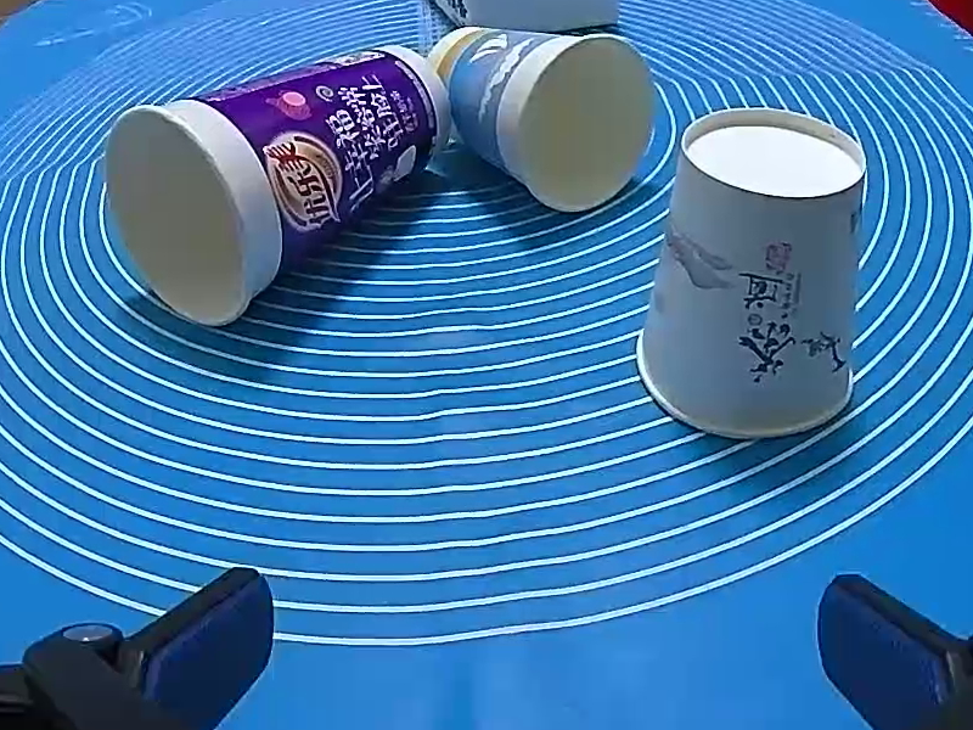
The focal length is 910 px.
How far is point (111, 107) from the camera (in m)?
0.458
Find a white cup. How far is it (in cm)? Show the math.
Location: (748, 325)
Edge pixels: (740, 436), (760, 108)
Apparent span = √((760 − 740)² + (436 − 108)²) = 329 px
Real span ≈ 9.6 cm
Depth = focal length × real span / apparent span = 910 × 9.6 / 329 = 26.6 cm
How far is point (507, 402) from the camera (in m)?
0.279
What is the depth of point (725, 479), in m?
0.255
